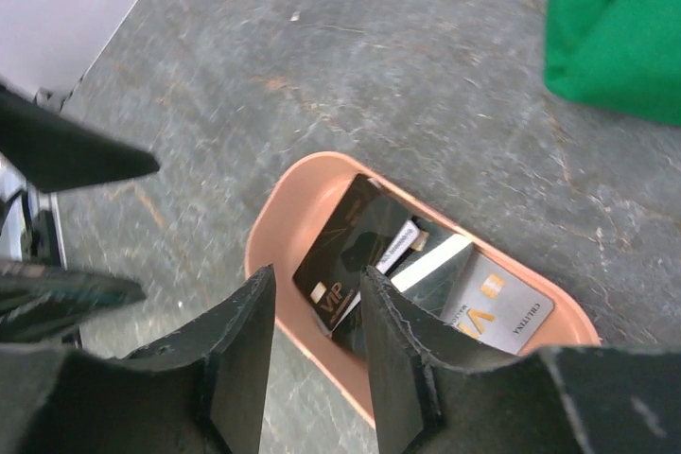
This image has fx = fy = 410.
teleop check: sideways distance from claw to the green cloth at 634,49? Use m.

It comes to 0.124m right.

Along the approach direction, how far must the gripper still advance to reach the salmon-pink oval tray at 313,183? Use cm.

10.4cm or so.

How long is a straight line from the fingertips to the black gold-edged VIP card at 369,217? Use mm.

The black gold-edged VIP card at 369,217 is 99mm away.

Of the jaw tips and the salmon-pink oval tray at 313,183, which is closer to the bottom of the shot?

The jaw tips are closer to the bottom edge than the salmon-pink oval tray at 313,183.

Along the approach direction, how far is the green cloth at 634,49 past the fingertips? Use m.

0.073m along the approach axis.

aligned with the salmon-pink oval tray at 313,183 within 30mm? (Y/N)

N

